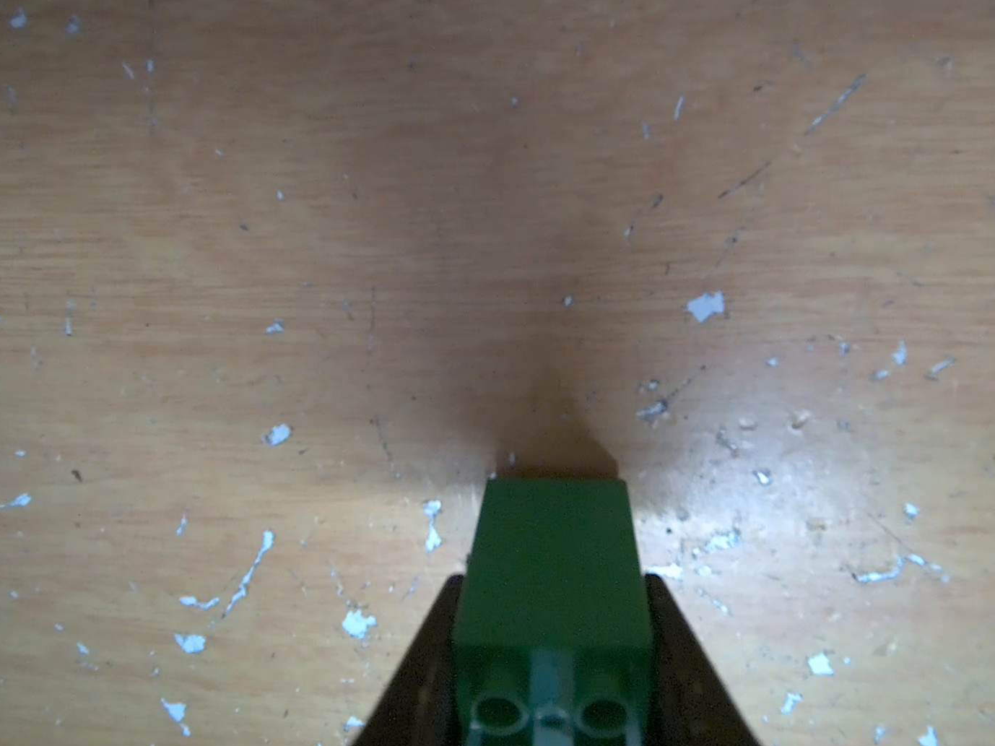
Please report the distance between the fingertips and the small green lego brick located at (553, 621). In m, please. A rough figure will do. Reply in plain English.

0.02 metres in a straight line.

